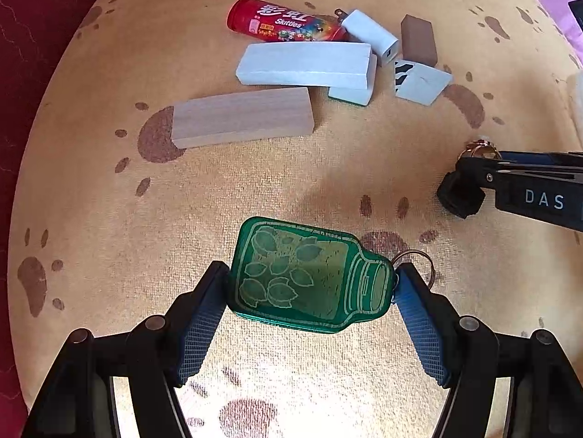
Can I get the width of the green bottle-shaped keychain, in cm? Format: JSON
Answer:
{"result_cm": 4.0}
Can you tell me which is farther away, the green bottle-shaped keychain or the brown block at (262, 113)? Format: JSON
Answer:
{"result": "brown block"}
